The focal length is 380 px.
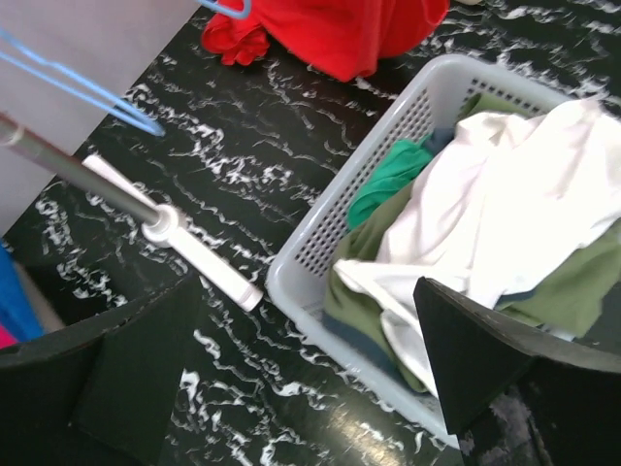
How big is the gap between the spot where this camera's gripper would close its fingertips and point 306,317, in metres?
0.24

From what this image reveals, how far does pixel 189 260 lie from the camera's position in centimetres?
51.6

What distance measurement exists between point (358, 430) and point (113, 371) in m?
0.42

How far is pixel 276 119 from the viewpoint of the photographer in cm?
57.3

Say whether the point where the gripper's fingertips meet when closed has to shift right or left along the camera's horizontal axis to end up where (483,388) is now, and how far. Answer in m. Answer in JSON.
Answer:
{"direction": "right", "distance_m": 0.044}

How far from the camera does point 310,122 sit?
1.836ft

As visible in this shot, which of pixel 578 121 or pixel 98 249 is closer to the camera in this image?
pixel 578 121

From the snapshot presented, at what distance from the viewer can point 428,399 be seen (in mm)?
350

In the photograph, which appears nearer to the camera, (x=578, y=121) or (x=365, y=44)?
(x=578, y=121)

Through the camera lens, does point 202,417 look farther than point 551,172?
Yes

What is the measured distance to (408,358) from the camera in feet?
1.12

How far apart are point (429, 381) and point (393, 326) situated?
56 mm

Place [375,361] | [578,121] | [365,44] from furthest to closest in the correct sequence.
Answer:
[365,44]
[375,361]
[578,121]

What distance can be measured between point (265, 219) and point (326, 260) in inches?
4.76

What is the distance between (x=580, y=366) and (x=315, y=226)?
35.1cm

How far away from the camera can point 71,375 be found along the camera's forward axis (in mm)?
70

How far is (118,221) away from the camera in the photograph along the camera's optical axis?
58.2 cm

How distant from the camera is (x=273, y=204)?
53.8 centimetres

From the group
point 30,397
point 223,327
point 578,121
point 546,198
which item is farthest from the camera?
point 223,327

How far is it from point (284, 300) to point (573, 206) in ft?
0.86

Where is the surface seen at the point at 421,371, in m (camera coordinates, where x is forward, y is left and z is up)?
(0.335, -0.098, -0.120)

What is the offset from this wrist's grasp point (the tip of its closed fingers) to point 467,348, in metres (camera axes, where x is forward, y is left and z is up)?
(-0.046, -0.044, -0.011)

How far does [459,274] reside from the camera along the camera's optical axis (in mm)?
290

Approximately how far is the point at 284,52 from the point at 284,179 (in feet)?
0.72

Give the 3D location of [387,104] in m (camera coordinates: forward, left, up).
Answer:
(0.542, -0.109, 0.190)

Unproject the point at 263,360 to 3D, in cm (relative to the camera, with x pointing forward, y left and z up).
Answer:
(48.4, 6.2, -15.9)

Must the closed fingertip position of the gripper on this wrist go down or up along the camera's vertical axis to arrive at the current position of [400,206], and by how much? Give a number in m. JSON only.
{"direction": "up", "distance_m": 0.049}
